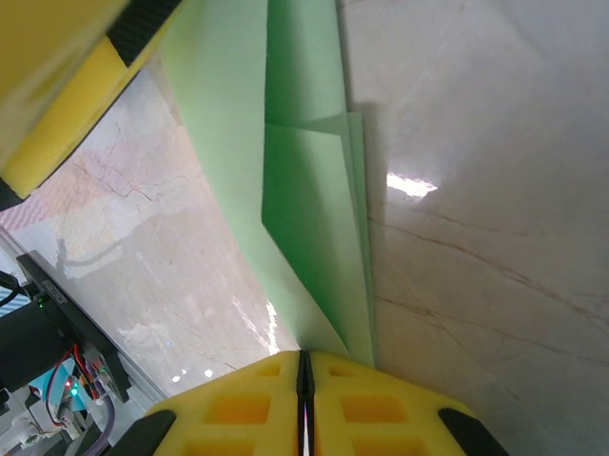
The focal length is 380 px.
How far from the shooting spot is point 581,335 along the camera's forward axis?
1.93 inches

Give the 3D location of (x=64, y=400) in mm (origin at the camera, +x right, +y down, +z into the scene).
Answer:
(-219, 159, 344)

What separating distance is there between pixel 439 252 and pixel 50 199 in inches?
8.86

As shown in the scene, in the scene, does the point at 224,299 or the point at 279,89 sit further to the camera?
the point at 224,299

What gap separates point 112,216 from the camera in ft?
0.502

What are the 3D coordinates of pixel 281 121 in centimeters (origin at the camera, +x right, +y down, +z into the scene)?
(-0.3, -1.9, 6.5)

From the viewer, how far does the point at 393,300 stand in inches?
2.71

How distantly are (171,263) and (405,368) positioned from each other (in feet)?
0.295

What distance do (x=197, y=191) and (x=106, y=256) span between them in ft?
0.376

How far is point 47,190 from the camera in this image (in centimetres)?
20.9

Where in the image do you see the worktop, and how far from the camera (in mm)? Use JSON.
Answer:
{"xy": [476, 209], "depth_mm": 51}

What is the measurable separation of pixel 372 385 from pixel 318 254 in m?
0.027

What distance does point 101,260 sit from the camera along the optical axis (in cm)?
19.6

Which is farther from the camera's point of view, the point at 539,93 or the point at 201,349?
the point at 201,349

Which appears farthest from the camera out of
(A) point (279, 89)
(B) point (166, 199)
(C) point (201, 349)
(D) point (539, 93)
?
(C) point (201, 349)

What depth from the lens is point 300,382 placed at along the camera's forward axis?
75 millimetres

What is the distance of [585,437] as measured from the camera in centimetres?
5.5

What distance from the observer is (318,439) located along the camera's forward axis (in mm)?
55
